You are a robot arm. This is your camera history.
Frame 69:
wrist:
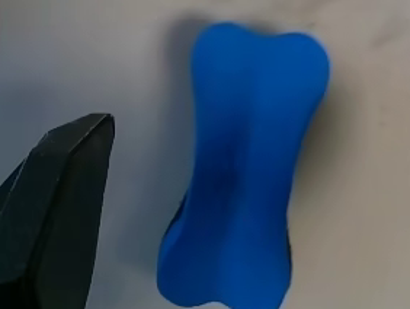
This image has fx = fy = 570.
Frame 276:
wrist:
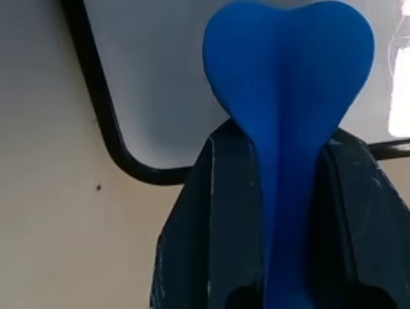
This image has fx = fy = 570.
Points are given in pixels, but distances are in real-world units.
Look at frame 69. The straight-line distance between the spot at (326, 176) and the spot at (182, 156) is 4.1 cm.
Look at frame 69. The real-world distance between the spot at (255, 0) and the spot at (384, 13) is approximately 3.5 cm.
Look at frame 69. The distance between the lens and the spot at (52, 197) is 9.1 cm.
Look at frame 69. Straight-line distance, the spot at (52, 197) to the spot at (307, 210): 9.1 cm.
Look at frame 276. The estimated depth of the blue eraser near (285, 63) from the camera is 10.6 cm.
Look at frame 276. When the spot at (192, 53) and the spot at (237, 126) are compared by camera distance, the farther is the spot at (192, 53).
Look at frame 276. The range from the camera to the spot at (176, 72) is 13.7 cm.
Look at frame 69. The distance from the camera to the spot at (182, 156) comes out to 16.0 cm.
